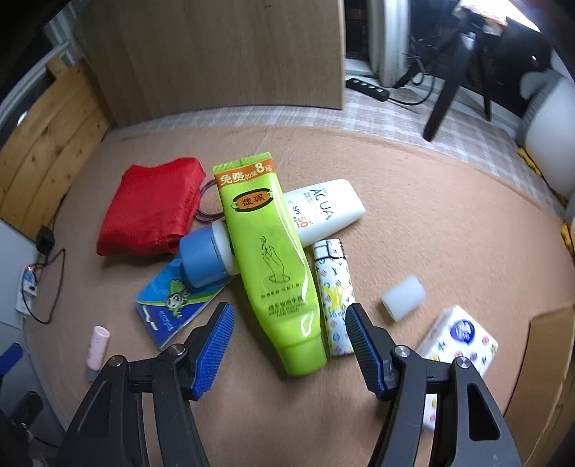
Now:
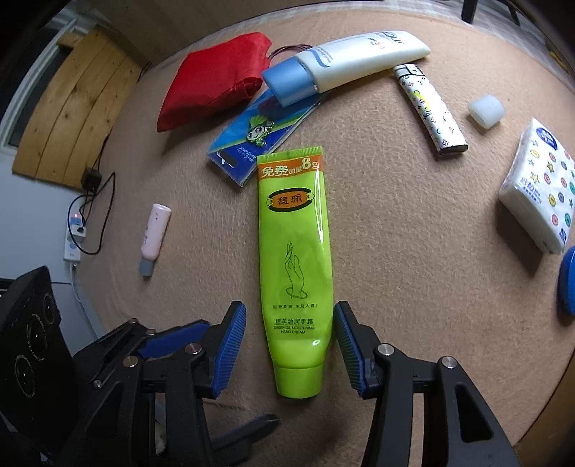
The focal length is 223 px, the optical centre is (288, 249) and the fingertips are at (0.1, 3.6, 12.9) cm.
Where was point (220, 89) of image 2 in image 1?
[148, 236]
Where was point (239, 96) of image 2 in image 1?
[163, 249]
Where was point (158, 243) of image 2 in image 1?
[100, 360]
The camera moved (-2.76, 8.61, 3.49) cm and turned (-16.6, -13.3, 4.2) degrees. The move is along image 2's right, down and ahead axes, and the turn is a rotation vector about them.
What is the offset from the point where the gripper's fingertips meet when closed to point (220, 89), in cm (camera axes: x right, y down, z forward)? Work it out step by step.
In image 1: (148, 236)
Lens distortion: too large to triangulate
Depth ≈ 15.0 cm
Right of the camera ≈ -5.9 cm
Down from the camera ≈ -13.9 cm
Offset = (right, down, depth) − fingertips = (-5.9, -13.9, 15.0) − (0.1, 3.6, 12.9) = (-6.0, -17.5, 2.1) cm
If I closed now, would that point be between the fingertips? no
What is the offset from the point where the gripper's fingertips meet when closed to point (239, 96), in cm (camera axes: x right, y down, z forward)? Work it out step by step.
In image 1: (163, 249)
Lens distortion: too large to triangulate
Depth ≈ 15.5 cm
Right of the camera ≈ -4.2 cm
Down from the camera ≈ -13.2 cm
Offset = (right, down, depth) − fingertips = (-4.2, -13.2, 15.5) − (0.1, 3.6, 12.9) = (-4.3, -16.8, 2.6) cm
If I closed now, would that point be between the fingertips? no
